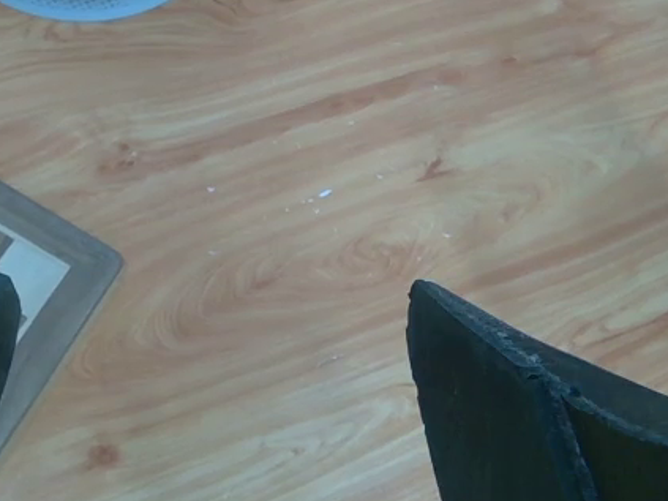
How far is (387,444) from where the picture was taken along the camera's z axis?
383 millimetres

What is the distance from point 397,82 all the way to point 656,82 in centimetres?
19.5

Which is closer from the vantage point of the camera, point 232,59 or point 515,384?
point 515,384

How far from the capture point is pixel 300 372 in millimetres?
383

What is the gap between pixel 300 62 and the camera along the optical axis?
450mm

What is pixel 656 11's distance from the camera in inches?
21.60

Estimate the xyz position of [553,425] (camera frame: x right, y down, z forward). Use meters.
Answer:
(0.027, 0.022, 0.094)

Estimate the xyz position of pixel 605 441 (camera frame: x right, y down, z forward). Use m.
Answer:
(0.030, 0.021, 0.083)

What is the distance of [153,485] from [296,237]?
15.9 centimetres

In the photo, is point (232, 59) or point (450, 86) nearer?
point (232, 59)

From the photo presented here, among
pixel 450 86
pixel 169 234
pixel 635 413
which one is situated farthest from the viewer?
pixel 450 86

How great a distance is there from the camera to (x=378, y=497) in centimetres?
37.3

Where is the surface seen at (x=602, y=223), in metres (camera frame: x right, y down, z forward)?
(0.168, -0.018, 0.469)

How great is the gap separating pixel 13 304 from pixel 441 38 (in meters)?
0.41

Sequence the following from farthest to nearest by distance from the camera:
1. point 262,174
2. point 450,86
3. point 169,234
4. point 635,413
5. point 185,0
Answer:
1. point 450,86
2. point 185,0
3. point 262,174
4. point 169,234
5. point 635,413

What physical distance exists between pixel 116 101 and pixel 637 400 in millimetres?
371

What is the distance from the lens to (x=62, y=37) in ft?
1.34

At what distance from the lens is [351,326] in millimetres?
399

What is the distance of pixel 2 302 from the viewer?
0.430ft

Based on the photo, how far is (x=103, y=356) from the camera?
13.95 inches

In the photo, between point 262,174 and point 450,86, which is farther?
point 450,86

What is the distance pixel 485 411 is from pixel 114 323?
28.6cm
